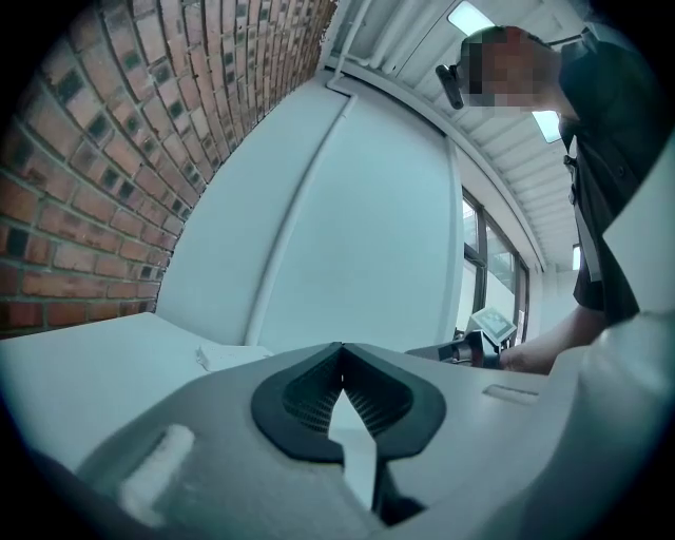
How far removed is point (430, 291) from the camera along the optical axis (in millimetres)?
768

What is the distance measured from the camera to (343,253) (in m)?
0.640

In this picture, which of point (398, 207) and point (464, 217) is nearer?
point (398, 207)

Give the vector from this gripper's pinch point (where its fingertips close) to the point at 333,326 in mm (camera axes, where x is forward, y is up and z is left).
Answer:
(477, -178, 26)

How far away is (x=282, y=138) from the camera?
24.68 inches

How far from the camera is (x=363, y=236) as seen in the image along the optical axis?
67.9cm

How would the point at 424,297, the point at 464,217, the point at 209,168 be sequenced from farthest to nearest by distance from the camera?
the point at 464,217 > the point at 424,297 > the point at 209,168

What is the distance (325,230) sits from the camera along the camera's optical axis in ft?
2.068

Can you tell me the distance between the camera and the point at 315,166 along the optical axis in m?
0.637

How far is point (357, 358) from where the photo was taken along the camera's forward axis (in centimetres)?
8.7

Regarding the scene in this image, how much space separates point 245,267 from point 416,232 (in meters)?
0.807

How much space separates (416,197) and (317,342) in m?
0.900

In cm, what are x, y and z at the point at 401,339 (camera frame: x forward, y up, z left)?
(67.5, -34.0, -29.0)

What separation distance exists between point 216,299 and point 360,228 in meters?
0.623

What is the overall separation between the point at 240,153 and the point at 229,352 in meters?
0.778

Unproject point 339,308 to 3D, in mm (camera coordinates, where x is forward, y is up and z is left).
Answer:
(603, -165, -2)

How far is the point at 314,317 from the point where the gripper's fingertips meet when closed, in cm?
49.0

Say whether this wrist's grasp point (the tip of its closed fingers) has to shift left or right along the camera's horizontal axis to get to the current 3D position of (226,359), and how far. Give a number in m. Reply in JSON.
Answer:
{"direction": "left", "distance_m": 0.284}

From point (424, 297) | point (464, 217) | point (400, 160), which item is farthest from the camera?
point (464, 217)

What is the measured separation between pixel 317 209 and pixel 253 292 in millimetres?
406

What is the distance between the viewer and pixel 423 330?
2.368ft

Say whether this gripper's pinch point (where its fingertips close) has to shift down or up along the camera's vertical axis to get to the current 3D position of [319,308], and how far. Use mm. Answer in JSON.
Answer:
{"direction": "down", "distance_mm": 105}

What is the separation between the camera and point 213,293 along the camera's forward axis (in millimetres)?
466

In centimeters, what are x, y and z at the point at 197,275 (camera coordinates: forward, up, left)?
(45.5, -3.5, 49.7)

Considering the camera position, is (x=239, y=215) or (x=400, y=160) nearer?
(x=239, y=215)

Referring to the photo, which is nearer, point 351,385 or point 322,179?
point 351,385

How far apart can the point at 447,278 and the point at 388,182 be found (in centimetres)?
64.1
